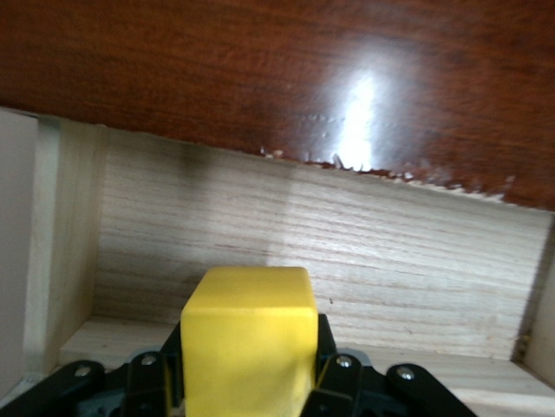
Question: which is nearer, the tray floor at (303,243) or the block at (250,339)
A: the block
B: the tray floor
Answer: A

Question: How far does the point at (16,327) lie from the point of view of this shot?
A: 18.3 cm
B: 9.7 cm
C: 5.1 cm
D: 2.7 cm
Answer: A

Question: What's the camera depth reading for the point at (159,260)?
A: 69.5 cm
B: 20.6 cm
C: 127.6 cm
D: 37.8 cm
Answer: B

Question: Distance of the point at (159,29) from the lens?
A: 11.2 cm
B: 6.3 cm
Answer: A

Question: Distance of the point at (46,170) from the lens?
A: 15.0 cm
B: 7.1 cm
Answer: A

Question: what depth is the point at (421,341) at
A: 8.7 cm
B: 23.3 cm
C: 14.3 cm
Answer: B

Question: what is distance of the point at (98,367) to the camera
A: 19.0 cm
B: 11.0 cm
Answer: B

